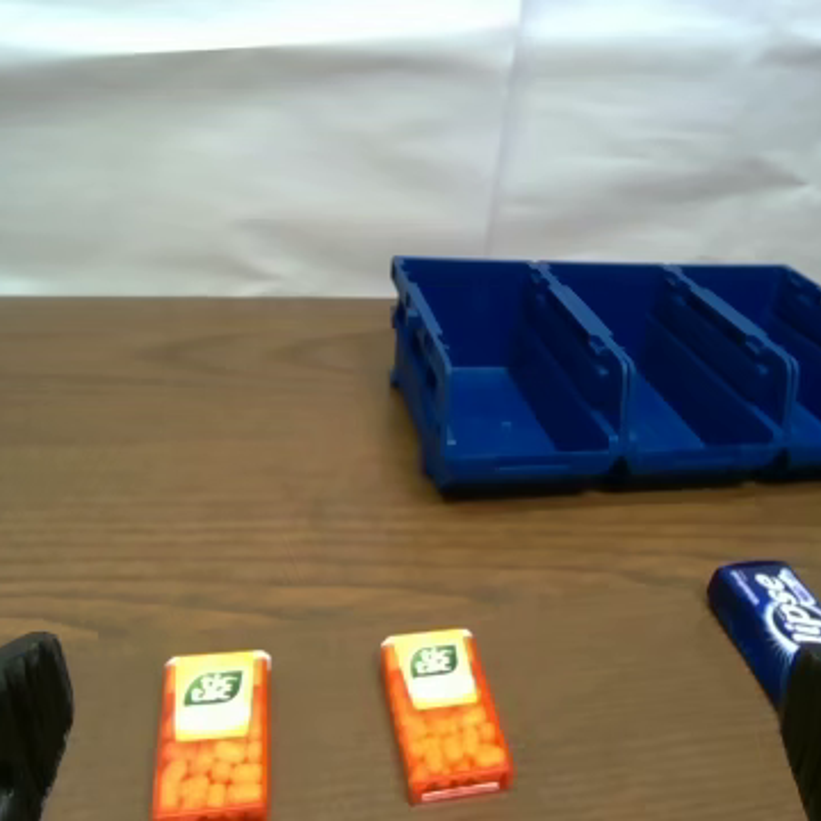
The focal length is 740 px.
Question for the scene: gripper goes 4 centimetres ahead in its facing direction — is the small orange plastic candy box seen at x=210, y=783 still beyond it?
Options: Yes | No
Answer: Yes
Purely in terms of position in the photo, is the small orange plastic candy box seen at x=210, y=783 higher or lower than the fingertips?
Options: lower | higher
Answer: lower
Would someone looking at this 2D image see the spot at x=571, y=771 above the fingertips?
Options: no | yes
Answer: no
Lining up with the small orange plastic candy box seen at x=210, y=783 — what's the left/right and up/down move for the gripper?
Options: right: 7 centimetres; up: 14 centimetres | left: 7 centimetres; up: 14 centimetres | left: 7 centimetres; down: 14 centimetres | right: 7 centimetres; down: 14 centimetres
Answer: left: 7 centimetres; down: 14 centimetres
